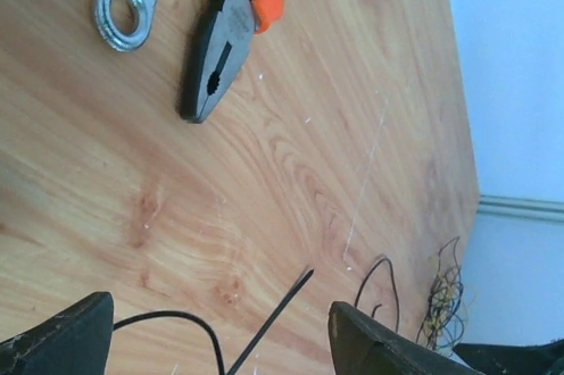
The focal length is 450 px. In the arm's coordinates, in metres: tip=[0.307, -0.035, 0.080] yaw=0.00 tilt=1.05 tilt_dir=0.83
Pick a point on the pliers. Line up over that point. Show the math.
Pliers: pixel (245, 3)
Where the gripper would land: (93, 271)
Offset right in the picture ~ 0.077 m
Offset up in the picture ~ 0.127 m
Picture right, in the arm's axes = (cos(yaw), sin(yaw)) = (cos(0.00), sin(0.00)) = (1.000, 0.000)
Picture up, in the arm's axes = (-sin(yaw), cos(yaw)) = (0.000, 1.000)
Move = offset right * picture right + offset up * picture up = 0.077 * (1.000, 0.000) + 0.127 * (0.000, 1.000) = (0.077, 0.127) m
New position = tip + move = (0.307, -0.035) + (0.077, 0.127) = (0.384, 0.092) m
Length of the move = sqrt(0.077**2 + 0.127**2) = 0.149 m
Lined up before moving (within 0.02 m)? 0.149 >= 0.02, so no
